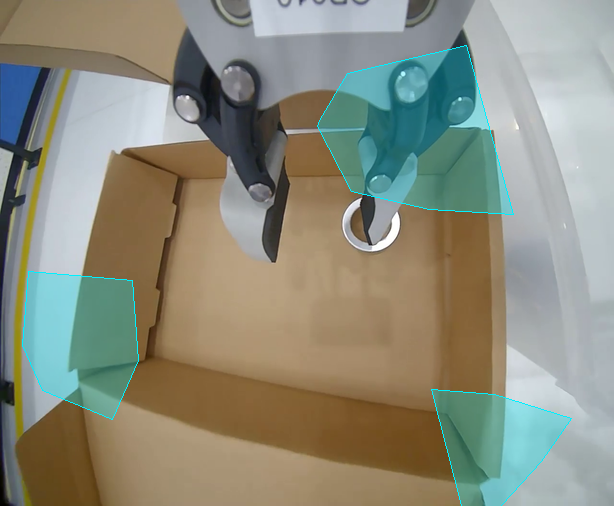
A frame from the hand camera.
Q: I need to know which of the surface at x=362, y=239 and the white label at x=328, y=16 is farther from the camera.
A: The surface at x=362, y=239 is more distant.
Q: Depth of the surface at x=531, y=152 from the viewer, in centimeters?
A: 20.2 cm from the camera.
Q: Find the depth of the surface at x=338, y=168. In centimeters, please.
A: I'd estimate 22.2 cm.
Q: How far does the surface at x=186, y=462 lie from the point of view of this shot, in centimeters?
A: 16.0 cm, roughly.
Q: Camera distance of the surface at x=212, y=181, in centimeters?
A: That's 26.3 cm.
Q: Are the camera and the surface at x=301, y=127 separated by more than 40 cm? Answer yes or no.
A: No
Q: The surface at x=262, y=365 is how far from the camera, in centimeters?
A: It's about 22.0 cm away.
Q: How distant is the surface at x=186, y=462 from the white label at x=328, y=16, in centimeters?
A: The distance is about 25.6 cm.
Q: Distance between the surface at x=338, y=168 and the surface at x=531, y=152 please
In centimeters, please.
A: approx 17.9 cm
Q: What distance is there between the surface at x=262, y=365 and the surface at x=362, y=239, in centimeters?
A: Approximately 15.4 cm.
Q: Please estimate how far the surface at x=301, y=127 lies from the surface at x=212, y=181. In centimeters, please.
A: Straight line: 11.7 cm.
